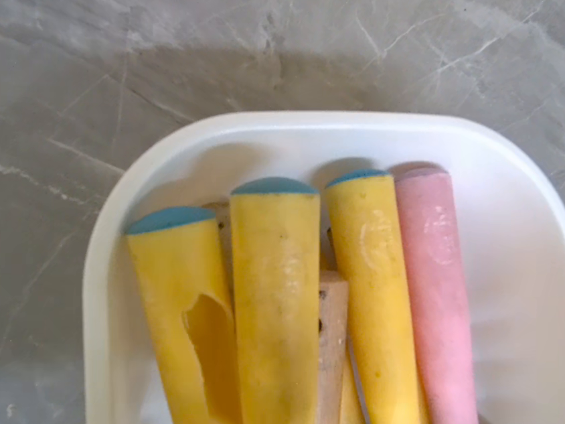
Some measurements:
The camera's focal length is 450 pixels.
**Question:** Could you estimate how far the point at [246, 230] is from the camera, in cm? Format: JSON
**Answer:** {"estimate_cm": 12.2}

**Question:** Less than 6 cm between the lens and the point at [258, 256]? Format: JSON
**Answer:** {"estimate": false}

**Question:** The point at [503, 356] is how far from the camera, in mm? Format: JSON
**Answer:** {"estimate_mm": 182}

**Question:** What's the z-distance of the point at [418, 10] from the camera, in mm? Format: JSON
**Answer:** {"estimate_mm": 256}

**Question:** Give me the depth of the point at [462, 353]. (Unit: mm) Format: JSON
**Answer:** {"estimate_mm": 159}

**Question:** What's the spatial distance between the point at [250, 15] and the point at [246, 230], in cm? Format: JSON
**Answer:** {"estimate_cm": 14.1}

